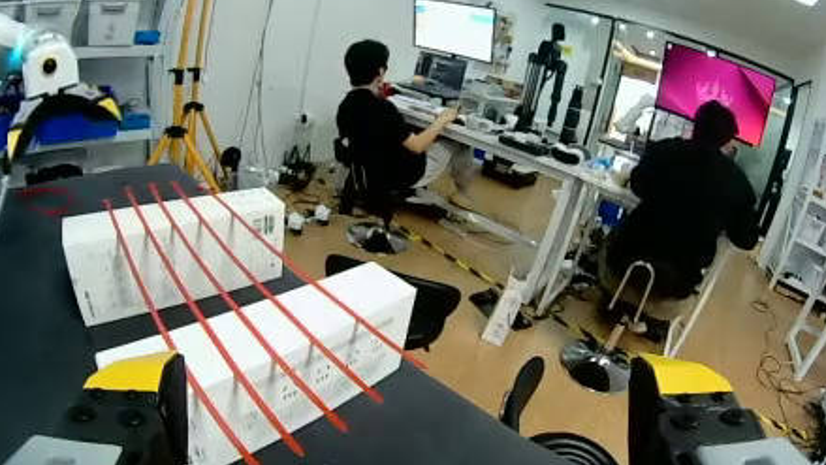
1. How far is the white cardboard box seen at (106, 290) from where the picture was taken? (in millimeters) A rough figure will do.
330
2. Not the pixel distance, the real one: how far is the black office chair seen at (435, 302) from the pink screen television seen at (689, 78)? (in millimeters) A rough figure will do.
1681
